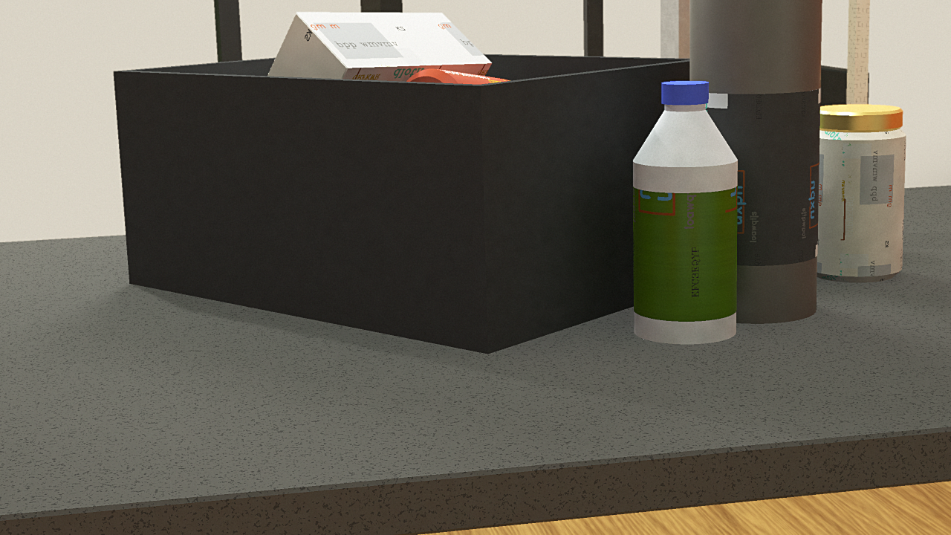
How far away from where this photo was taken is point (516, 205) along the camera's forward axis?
93.6 centimetres

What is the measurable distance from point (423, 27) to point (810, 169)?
33.7 centimetres

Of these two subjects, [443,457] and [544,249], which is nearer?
[443,457]

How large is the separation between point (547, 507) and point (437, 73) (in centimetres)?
44.2

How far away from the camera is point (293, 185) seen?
1026mm

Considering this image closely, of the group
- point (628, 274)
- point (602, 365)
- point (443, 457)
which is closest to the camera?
point (443, 457)

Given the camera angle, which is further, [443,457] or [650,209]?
[650,209]

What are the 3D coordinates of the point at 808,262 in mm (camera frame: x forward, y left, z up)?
(995, -227, 3)

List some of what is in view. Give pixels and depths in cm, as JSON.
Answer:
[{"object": "jar", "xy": [860, 192], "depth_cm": 108.6}]

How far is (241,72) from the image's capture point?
1228mm

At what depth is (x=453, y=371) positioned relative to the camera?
89.4 cm

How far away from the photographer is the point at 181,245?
3.684 feet

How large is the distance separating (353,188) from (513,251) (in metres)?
0.125

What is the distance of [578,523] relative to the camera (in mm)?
2625

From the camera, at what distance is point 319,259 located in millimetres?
1021

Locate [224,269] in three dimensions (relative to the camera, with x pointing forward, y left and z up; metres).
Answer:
(1.094, 0.188, -0.001)

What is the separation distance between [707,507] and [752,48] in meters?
1.845

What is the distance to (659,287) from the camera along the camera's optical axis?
94.0 centimetres
